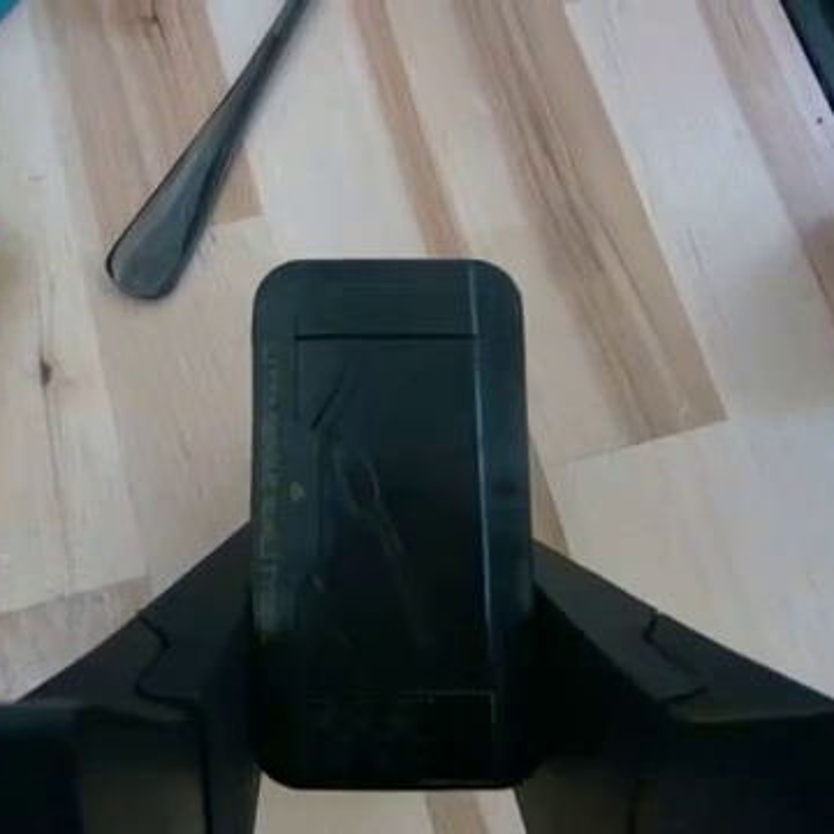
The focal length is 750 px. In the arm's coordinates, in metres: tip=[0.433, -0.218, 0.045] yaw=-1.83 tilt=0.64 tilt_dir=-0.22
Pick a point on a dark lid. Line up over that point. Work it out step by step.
Dark lid: pixel (392, 464)
Spot straight below the gripper: (379, 555)
Offset right in the picture ≈ 0.000 m
Offset up in the picture ≈ 0.005 m
Picture right, in the arm's axes = (cos(yaw), sin(yaw)) = (cos(-1.83), sin(-1.83)) = (-0.256, -0.967)
Picture up, in the arm's axes = (-sin(yaw), cos(yaw)) = (0.967, -0.256)
Move = offset right · picture right + offset up · picture up = 0.000 · (-0.256, -0.967) + 0.005 · (0.967, -0.256) = (0.005, -0.001) m
Goal = tip + move = (0.433, -0.218) + (0.005, -0.001) = (0.438, -0.219) m
Length of the move = √(0.005² + (-0.001)²) = 0.005 m
Lined up before the move (within 0.02 m)? 0.005 < 0.02, so yes
